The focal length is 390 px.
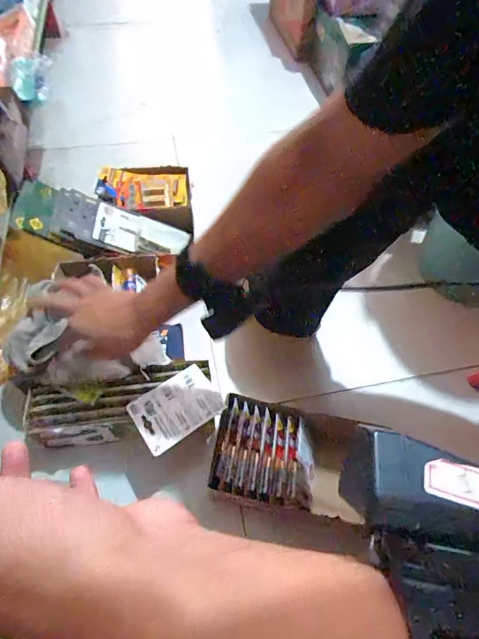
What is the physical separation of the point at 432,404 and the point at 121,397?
1.728 feet

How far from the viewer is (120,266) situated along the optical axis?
727 millimetres

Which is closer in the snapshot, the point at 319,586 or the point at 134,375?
the point at 319,586

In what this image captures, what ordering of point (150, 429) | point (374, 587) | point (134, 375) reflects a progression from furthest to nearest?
point (134, 375), point (150, 429), point (374, 587)

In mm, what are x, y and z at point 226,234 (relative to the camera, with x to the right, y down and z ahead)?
(-12, -84, 384)

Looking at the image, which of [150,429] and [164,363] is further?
[164,363]

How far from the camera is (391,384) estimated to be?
70.2 centimetres

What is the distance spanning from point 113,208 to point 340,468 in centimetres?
60.8

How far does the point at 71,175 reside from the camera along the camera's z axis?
1.078m

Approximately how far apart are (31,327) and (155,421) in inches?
9.12

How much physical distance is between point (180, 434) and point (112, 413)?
0.376ft

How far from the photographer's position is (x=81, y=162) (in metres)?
1.068

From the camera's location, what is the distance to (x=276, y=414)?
0.587 m

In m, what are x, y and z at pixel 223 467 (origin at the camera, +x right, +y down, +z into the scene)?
(-0.022, 0.204, 0.547)

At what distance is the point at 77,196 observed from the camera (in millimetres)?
745

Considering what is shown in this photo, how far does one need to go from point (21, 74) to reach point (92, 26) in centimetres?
90.7

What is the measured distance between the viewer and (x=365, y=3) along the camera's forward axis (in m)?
1.081

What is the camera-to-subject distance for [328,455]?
1.966ft

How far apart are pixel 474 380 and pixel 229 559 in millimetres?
708

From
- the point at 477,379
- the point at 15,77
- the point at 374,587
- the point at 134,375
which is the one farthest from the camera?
the point at 15,77

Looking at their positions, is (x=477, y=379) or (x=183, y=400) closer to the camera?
(x=183, y=400)

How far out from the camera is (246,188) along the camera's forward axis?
350mm

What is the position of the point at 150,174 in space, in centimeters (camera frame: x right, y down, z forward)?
(-19.5, -31.9, 85.9)
